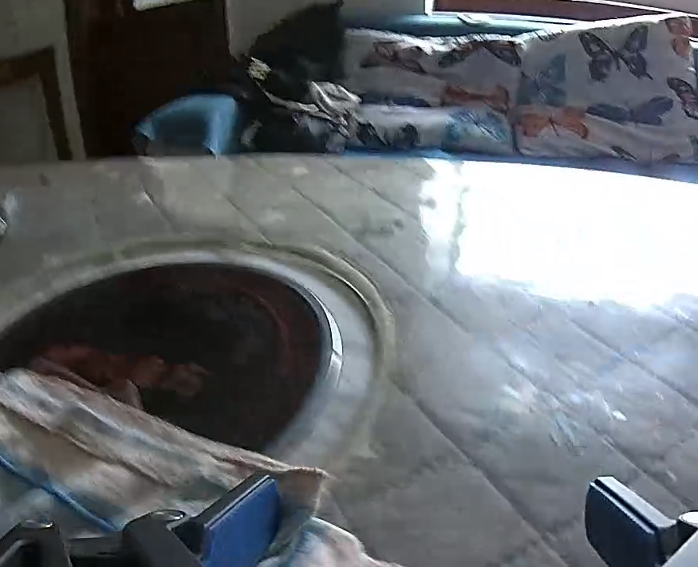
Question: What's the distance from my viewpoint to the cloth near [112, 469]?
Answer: 7.3 in

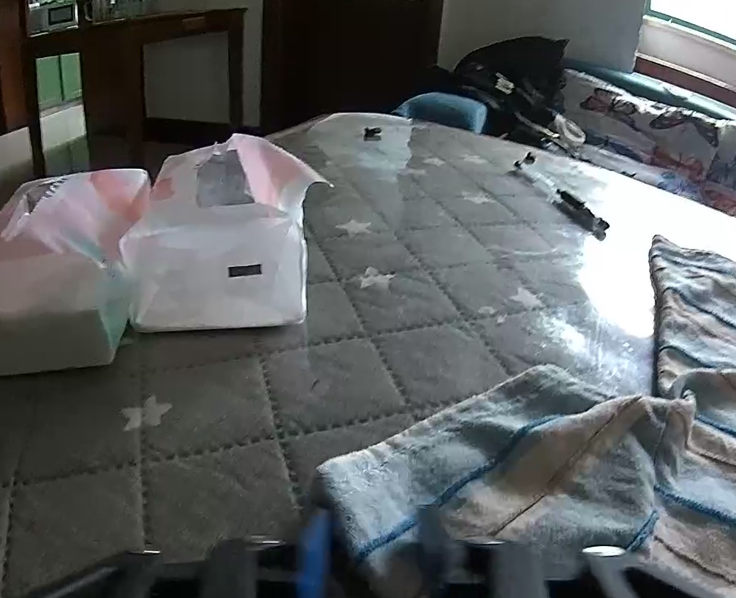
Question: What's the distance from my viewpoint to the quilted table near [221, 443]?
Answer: 7.5 in

